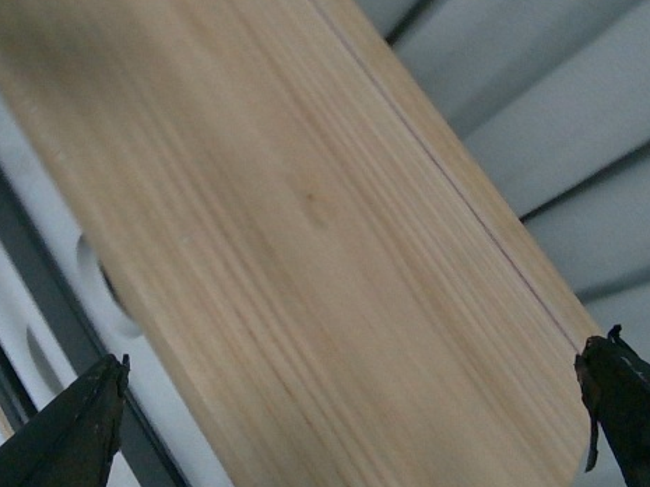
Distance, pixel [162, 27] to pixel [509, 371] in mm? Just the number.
228
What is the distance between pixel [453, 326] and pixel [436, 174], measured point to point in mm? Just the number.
102
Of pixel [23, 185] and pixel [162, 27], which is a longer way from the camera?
pixel [162, 27]
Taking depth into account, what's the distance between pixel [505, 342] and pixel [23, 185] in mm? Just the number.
227
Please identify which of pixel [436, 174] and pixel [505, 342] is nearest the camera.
pixel [505, 342]
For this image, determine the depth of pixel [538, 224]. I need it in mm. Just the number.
405
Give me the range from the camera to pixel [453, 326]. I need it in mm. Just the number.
262
